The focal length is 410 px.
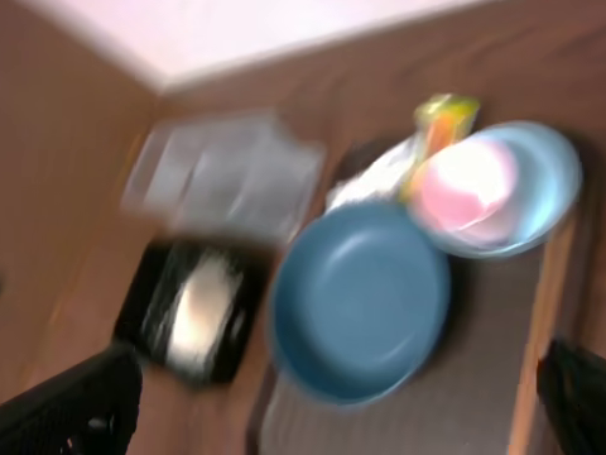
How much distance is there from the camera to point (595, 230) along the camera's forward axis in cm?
31.9

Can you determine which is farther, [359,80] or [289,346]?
[359,80]

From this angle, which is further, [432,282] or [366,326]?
[366,326]

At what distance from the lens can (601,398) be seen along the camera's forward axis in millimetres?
71

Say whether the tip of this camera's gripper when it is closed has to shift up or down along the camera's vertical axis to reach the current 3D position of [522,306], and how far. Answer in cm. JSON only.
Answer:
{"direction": "down", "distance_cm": 3.3}

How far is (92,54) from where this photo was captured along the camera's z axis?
37.45 inches

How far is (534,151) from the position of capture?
0.336 meters

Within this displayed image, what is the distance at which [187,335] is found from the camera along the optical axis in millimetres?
615

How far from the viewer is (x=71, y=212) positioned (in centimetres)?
94.8

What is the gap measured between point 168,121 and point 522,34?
0.762m

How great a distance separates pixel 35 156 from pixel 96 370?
0.978m

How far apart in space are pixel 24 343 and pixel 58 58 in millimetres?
610

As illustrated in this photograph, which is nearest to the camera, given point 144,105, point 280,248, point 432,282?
point 432,282

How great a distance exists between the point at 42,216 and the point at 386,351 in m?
0.829

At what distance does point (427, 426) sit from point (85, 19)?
3.267 feet

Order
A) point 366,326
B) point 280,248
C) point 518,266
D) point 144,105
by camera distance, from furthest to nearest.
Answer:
point 144,105, point 280,248, point 366,326, point 518,266

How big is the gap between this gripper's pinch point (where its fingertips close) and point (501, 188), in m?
0.256

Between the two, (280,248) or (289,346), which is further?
(280,248)

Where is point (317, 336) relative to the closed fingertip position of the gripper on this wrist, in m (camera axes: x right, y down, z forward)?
(0.010, 0.088, 0.367)

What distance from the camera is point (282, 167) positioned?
53.3cm

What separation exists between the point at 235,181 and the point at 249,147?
0.234 feet

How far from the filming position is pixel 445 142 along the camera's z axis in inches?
16.42

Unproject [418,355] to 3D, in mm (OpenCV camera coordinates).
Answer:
(108, 120, 376)

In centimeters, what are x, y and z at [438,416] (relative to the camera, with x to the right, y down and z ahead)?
(11.8, 16.5, 34.8)

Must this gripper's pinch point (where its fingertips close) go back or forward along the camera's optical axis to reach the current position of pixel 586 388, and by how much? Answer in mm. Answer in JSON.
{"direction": "back", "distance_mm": 20}

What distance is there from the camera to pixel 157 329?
67.2 cm

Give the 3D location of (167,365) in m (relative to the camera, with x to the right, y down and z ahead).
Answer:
(-0.199, 0.204, 0.620)
